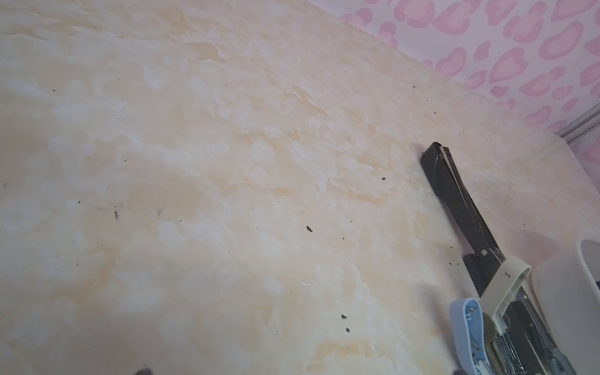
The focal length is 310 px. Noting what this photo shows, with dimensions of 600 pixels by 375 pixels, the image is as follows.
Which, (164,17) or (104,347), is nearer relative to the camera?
(104,347)

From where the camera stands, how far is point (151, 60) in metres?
0.293

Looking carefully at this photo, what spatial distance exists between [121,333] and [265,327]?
0.285 ft

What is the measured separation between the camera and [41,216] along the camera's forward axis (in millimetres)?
183

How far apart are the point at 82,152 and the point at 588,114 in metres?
1.008

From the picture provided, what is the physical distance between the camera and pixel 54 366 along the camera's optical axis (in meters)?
0.148

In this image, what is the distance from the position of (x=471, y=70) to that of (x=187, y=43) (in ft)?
1.930

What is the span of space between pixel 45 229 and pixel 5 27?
0.169 m

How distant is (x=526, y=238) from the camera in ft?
1.412

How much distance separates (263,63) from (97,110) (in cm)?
19.0

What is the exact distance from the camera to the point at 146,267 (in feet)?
0.633

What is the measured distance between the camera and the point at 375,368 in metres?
0.223

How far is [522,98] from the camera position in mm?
721

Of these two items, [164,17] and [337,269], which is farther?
[164,17]

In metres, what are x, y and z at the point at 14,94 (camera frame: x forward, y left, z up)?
(0.217, 0.199, 0.060)

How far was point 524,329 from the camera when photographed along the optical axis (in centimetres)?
28.9

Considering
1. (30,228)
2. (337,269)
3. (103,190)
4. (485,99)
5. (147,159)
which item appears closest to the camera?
(30,228)

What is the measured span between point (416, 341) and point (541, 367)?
0.138 m

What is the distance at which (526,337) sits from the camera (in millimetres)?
288

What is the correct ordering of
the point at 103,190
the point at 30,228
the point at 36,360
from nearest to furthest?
the point at 36,360 → the point at 30,228 → the point at 103,190

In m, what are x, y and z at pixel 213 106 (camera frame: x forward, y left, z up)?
(0.296, 0.083, 0.070)

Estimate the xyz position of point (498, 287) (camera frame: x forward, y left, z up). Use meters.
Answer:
(0.270, -0.179, -0.085)
